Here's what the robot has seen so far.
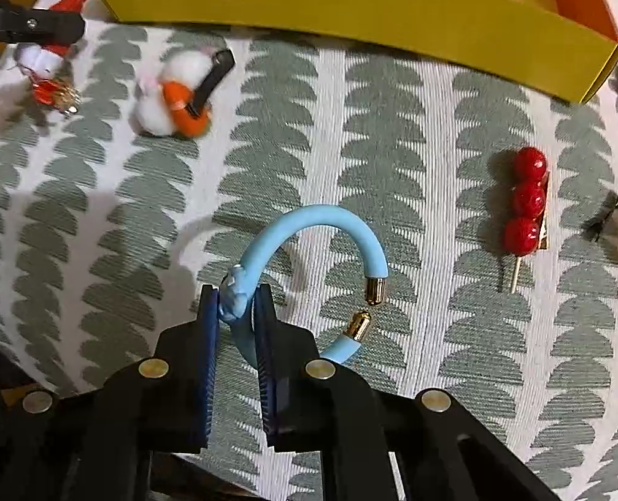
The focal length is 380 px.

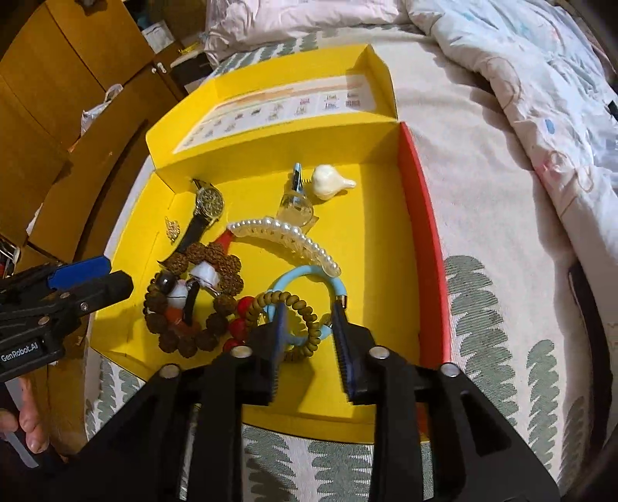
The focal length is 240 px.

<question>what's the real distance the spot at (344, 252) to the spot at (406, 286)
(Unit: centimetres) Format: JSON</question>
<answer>{"result_cm": 5.8}</answer>
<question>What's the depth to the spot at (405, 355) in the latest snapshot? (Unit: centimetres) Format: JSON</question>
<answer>{"result_cm": 14.7}</answer>
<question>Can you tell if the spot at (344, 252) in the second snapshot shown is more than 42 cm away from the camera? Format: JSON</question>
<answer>{"result": false}</answer>
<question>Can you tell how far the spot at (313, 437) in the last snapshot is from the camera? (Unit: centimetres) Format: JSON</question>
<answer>{"result_cm": 9.5}</answer>
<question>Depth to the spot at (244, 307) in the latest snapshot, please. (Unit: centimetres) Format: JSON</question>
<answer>{"result_cm": 17.9}</answer>
